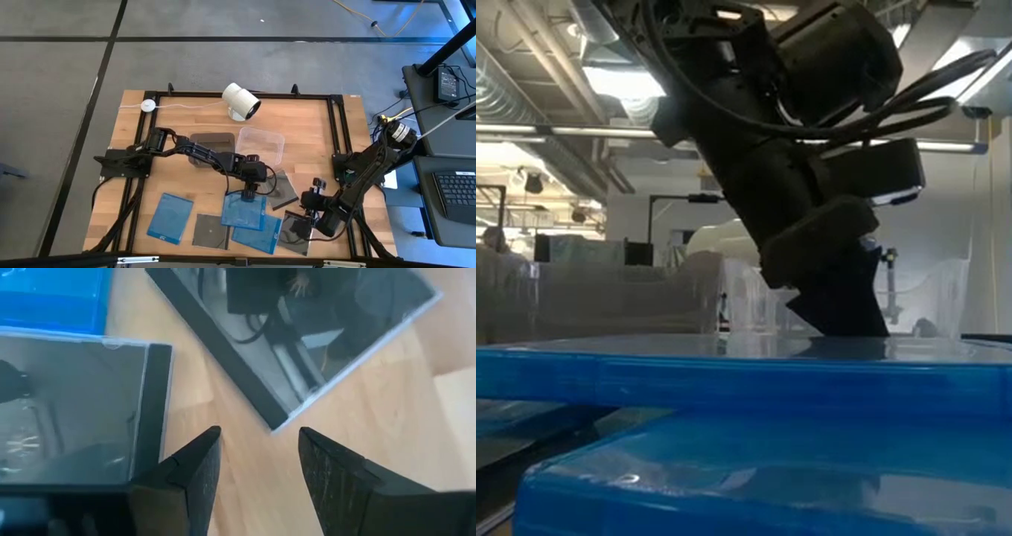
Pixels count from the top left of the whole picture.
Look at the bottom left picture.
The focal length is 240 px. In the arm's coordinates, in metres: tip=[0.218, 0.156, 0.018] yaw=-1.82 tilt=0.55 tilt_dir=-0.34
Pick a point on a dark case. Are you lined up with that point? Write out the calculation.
Dark case: at (297, 339)
Spot straight below the gripper: (252, 444)
Offset right in the image ≈ 0.030 m
Offset up in the image ≈ 0.066 m
Image right, in the arm's axes = (cos(yaw), sin(yaw)) = (cos(-1.82), sin(-1.82)) = (-0.247, -0.969)
Image up, in the arm's axes = (-sin(yaw), cos(yaw)) = (0.969, -0.247)
Move = offset right · image right + offset up · image up = 0.030 · (-0.247, -0.969) + 0.066 · (0.969, -0.247) = (0.057, -0.045) m
New position = tip + move = (0.218, 0.156) + (0.057, -0.045) = (0.275, 0.111) m
Distance to move = √(0.057² + (-0.045)²) = 0.073 m
Lined up (within 0.02 m)? 0.073 ≥ 0.02, so no
